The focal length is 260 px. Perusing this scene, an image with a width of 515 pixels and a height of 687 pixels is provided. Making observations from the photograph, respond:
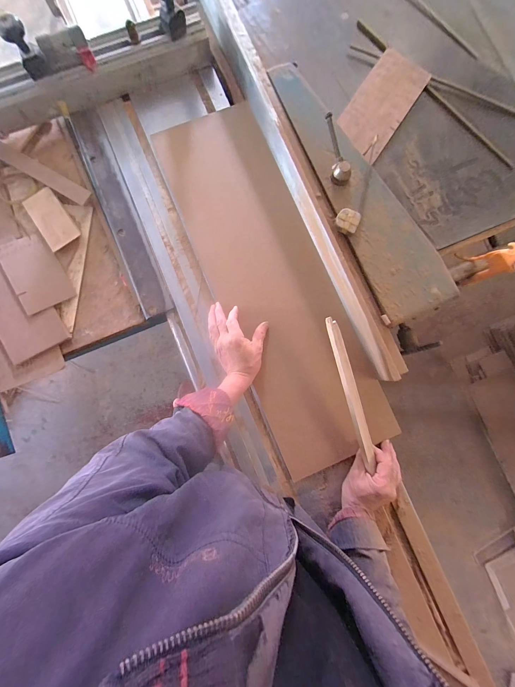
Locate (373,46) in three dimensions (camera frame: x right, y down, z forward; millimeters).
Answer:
(276, -708, 620)

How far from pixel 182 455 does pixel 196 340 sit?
0.265 m

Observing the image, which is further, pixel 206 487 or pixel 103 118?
pixel 103 118

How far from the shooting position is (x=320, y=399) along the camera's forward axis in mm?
536

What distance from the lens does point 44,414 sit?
1.335 metres

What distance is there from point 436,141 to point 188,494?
2.872 feet

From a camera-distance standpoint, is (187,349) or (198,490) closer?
(198,490)

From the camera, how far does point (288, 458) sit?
532 millimetres

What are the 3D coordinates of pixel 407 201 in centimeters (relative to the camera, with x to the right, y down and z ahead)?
(34.8, -32.9, 60.2)

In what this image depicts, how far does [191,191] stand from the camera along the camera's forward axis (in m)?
0.576

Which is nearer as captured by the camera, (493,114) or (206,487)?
(206,487)

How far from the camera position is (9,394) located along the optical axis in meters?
1.322

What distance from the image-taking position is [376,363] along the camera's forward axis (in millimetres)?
521

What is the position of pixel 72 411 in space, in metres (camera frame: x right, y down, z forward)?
(-0.953, 0.348, 1.339)

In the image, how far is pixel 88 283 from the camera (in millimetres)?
597

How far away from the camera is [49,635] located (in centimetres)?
11.6

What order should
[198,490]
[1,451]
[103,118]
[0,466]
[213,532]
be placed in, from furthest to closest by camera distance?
[0,466] > [103,118] > [1,451] > [198,490] > [213,532]

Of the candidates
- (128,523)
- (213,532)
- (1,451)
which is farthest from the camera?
(1,451)

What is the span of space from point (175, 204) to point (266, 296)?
29.5 centimetres

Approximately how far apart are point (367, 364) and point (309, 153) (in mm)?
462

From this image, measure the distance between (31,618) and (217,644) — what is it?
0.084 meters

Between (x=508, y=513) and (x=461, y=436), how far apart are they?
41.7cm

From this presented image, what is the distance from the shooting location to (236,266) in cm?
56.4
